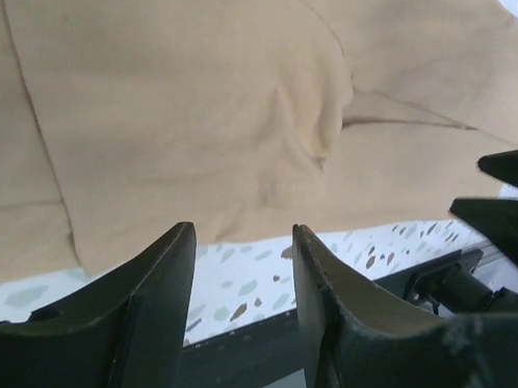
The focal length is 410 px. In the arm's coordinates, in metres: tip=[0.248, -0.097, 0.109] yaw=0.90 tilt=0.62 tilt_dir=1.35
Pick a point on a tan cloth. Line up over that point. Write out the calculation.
Tan cloth: pixel (169, 65)
Spot straight below the gripper: (149, 122)
Offset right in the picture: about 0.015 m
Offset up in the picture: about 0.030 m
Picture right, in the arm's axes = (cos(yaw), sin(yaw)) = (cos(0.90), sin(0.90)) = (0.622, 0.783)
Picture up, in the arm's axes = (-sin(yaw), cos(yaw)) = (-0.783, 0.622)
Move = offset right * picture right + offset up * picture up = 0.015 * (0.622, 0.783) + 0.030 * (-0.783, 0.622) = (-0.014, 0.030) m
New position = tip + move = (0.248, -0.097) + (-0.014, 0.030) = (0.234, -0.067) m
Length of the move = sqrt((-0.014)^2 + 0.030^2) = 0.033 m
Lined up to begin with (within 0.02 m)? 0.033 >= 0.02, so no
